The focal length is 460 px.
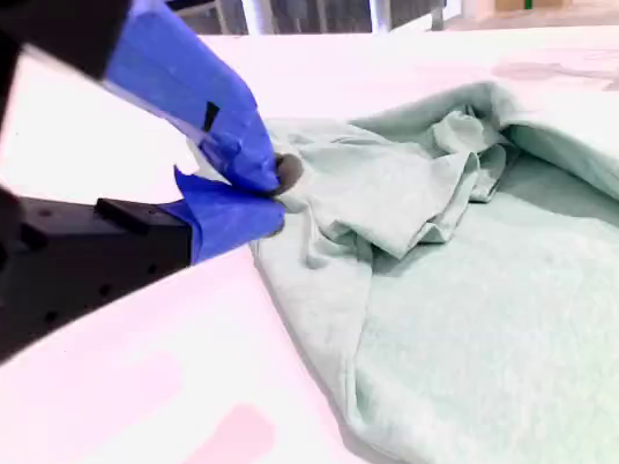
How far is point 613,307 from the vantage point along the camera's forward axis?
0.174m

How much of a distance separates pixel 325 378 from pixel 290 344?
0.024m

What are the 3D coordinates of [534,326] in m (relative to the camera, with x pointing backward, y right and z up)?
(-0.173, 0.086, -0.036)

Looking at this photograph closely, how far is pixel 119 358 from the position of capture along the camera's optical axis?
19.3cm

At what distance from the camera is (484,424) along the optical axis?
0.143 meters

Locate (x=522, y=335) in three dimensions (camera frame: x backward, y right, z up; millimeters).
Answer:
(-170, 80, -39)

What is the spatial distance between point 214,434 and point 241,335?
0.151ft

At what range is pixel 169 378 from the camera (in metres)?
0.179

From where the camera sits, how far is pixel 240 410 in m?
0.162

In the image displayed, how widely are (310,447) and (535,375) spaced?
0.080 metres

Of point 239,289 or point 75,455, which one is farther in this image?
point 239,289

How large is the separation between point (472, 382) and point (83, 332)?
0.552 ft

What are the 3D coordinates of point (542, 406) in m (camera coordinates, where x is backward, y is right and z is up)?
(-0.145, 0.075, -0.056)

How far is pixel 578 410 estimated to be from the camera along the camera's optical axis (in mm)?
143

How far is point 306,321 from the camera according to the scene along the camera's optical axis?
0.621 ft

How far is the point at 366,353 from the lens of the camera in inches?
6.84

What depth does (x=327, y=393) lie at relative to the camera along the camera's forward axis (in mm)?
162

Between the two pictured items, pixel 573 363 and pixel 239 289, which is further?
pixel 239 289

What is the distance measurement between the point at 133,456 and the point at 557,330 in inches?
6.21

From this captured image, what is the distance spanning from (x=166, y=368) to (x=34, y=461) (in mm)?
52
